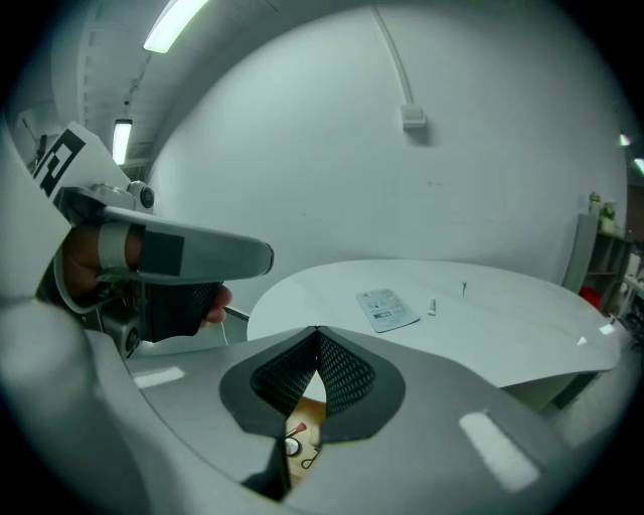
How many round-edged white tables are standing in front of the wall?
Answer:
Just one
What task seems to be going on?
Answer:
Someone seems to be using hand-held grippers to handle the small items on a table.
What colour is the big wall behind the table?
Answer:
The wall is white, with a slight greenish tint in this photo.
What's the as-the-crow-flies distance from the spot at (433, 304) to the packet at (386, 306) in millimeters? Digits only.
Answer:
122
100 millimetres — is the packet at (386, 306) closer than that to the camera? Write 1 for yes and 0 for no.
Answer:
0
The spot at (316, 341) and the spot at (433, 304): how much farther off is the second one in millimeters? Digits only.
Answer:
226
